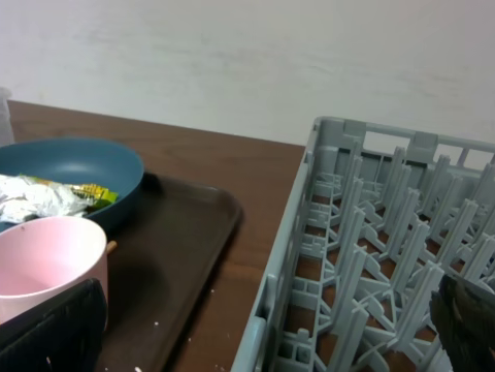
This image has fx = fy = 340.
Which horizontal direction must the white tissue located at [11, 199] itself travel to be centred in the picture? Right
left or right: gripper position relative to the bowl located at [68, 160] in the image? Right
